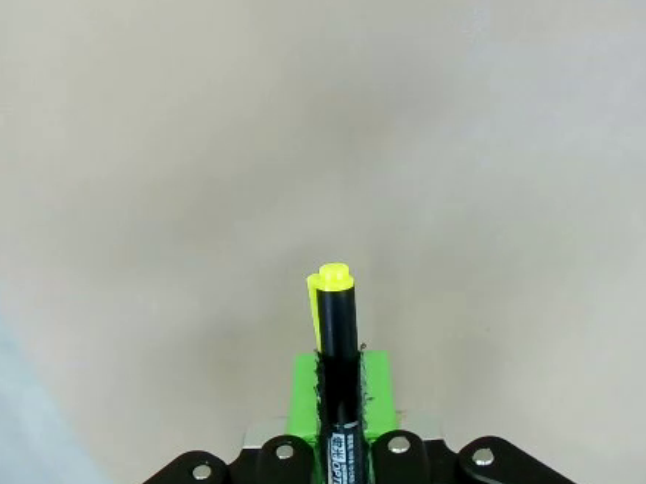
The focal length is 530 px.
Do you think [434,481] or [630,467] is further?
[630,467]

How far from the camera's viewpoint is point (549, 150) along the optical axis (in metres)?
0.185

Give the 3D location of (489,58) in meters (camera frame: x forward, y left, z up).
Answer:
(0.180, -0.061, 0.067)

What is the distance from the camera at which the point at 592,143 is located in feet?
0.598

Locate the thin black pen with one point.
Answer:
(340, 464)

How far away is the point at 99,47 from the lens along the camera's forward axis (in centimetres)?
19.6

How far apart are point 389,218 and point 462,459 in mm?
110

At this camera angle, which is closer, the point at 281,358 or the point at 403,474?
the point at 403,474

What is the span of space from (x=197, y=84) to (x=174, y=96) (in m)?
0.011

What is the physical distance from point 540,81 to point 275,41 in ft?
0.328

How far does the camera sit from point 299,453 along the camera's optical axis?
110mm

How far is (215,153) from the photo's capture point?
0.660 feet

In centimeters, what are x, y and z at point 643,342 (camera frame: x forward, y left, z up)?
(19.7, -13.7, -4.4)

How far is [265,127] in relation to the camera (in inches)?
7.73

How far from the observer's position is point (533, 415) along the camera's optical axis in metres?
0.210

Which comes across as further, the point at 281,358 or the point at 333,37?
the point at 281,358

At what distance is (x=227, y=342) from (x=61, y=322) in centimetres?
8.5

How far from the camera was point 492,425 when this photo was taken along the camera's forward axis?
21.3 centimetres
